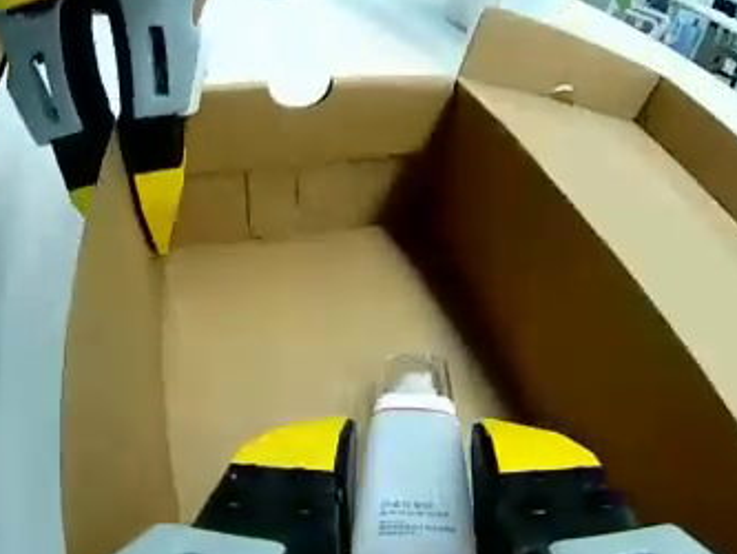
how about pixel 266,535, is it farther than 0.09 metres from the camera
No
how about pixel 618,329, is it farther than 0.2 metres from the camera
No
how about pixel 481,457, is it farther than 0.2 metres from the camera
No
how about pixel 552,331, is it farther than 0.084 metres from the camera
Yes
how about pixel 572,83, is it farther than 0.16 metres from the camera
Yes
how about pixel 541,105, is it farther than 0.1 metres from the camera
Yes
